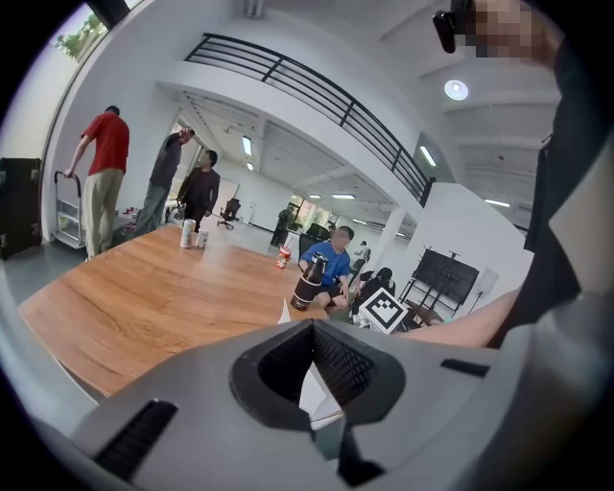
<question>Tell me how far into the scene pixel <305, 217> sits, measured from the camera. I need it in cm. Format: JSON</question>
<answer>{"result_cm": 526.3}</answer>
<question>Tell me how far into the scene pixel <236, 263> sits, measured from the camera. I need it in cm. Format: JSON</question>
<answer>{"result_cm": 75.4}</answer>
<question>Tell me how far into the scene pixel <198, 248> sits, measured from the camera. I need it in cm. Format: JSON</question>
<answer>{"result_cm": 68.4}</answer>
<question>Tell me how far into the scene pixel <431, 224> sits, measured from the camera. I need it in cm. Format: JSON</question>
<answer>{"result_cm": 302.9}</answer>
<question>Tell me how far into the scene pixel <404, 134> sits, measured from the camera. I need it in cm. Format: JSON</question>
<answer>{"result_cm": 269.8}</answer>
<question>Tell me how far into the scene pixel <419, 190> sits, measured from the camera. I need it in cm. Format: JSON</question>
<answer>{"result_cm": 335.1}</answer>
